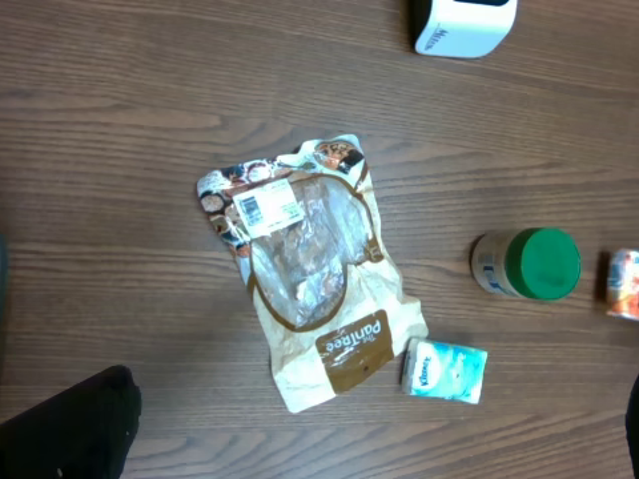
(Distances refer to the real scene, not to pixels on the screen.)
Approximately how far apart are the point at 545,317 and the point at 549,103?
9.55 inches

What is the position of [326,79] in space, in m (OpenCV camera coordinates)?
(0.008, -0.155, 0.418)

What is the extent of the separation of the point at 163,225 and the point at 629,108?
0.54 m

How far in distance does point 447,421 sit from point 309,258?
225 mm

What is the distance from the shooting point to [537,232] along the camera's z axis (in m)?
0.36

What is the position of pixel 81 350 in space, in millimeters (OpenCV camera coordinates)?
(-193, 91, 369)

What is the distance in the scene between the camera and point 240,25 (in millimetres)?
404

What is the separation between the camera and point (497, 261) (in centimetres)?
39.1

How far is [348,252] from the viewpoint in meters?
0.39

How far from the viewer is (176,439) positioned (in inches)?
14.99

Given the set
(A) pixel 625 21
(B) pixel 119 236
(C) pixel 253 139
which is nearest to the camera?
(B) pixel 119 236

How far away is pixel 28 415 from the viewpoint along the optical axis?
0.07m

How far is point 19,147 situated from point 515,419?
531 mm

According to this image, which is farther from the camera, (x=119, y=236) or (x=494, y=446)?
(x=494, y=446)

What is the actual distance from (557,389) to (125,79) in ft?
1.74

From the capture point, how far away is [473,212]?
0.44 m

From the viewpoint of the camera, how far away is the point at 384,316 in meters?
0.39

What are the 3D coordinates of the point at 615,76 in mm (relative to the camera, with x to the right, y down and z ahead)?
(359, -198, 489)

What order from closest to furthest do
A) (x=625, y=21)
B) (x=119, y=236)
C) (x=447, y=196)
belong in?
(x=119, y=236) → (x=447, y=196) → (x=625, y=21)

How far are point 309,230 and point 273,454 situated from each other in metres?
0.21

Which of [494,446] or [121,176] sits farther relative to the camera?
[494,446]

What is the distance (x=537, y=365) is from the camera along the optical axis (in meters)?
0.45
